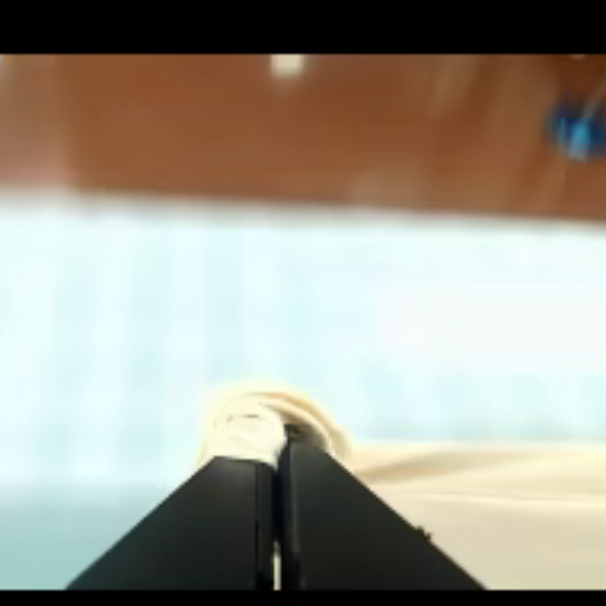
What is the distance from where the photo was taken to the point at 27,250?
2.514 feet

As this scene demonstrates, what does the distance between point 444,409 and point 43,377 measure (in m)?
0.369

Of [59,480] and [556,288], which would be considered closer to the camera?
[59,480]

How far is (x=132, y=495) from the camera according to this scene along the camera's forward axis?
24.11 inches

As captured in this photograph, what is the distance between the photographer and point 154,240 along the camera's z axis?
80.2 centimetres

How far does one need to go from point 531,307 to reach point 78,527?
1.679 ft

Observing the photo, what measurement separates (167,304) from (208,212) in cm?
13.9

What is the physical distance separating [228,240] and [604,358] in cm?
41.1

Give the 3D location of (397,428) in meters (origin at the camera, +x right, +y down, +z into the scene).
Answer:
(0.086, 0.115, 0.699)

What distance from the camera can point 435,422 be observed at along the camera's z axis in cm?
71.1

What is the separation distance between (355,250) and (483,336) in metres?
0.165

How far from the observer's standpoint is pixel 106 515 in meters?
0.598

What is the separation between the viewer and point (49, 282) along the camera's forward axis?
0.746 m

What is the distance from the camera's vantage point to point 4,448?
62.1 cm

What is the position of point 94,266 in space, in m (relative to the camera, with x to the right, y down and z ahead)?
(-0.210, -0.037, 0.768)

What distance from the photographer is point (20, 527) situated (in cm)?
57.9

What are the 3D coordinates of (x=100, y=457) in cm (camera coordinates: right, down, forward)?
(-16.9, 12.9, 63.0)

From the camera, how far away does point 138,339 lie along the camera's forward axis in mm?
718

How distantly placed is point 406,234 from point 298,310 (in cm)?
17.8
